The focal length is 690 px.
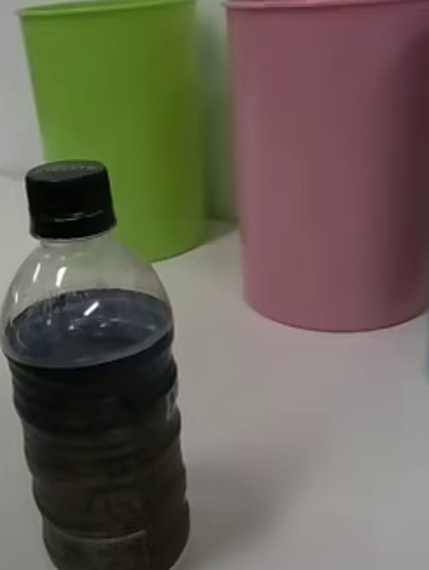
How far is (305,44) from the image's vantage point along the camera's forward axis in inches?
16.70

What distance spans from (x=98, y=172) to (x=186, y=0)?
1.283 ft

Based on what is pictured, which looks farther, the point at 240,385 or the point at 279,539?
the point at 240,385

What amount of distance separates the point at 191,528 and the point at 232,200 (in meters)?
0.448

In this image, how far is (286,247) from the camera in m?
0.489

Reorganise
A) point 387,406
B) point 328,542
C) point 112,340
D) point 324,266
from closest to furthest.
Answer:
point 112,340
point 328,542
point 387,406
point 324,266

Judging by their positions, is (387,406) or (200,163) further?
(200,163)

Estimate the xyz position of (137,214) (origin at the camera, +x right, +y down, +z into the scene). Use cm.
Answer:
(-6.9, -6.3, 62.0)

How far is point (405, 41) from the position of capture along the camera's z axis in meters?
0.419

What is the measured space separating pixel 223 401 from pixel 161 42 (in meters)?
0.311

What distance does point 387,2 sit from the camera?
1.338 feet

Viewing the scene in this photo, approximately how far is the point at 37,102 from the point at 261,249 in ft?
0.850

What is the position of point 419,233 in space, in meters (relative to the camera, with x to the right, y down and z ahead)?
(0.139, -0.035, 0.482)

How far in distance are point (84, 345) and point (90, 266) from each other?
1.14 inches

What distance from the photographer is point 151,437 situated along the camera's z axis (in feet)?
0.883

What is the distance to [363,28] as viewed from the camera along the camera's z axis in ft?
1.353

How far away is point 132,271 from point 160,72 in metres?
0.363

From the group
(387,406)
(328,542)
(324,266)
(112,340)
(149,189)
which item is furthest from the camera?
(149,189)

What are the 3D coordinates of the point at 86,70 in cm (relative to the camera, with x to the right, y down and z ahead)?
(-10.4, -17.4, 56.7)

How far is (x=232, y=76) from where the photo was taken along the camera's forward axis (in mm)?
494

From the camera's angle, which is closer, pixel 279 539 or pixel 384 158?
pixel 279 539

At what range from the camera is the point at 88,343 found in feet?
0.804

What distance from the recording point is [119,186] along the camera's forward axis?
1.994 feet
